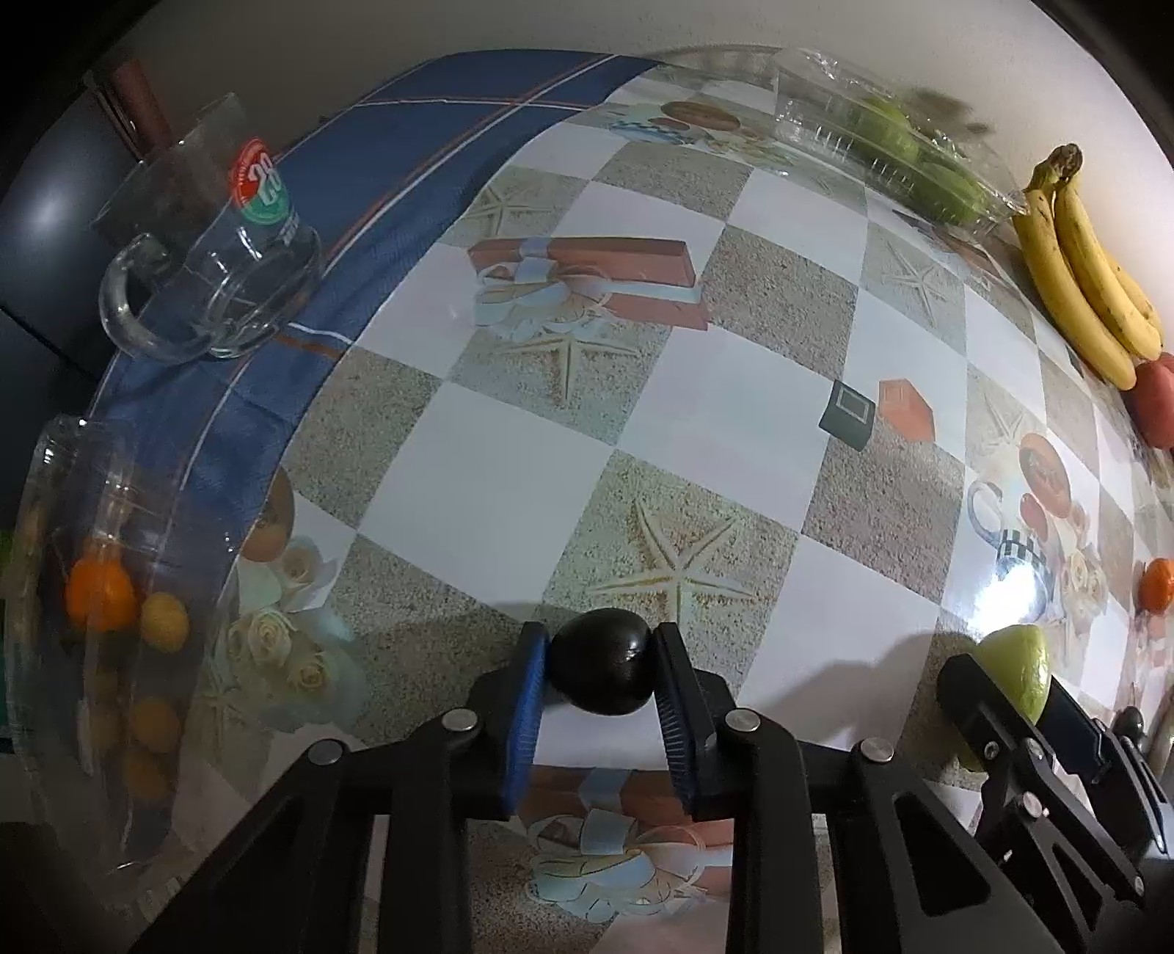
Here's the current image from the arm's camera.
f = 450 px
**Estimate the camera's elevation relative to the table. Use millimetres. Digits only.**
134

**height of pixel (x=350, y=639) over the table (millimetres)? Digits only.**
0

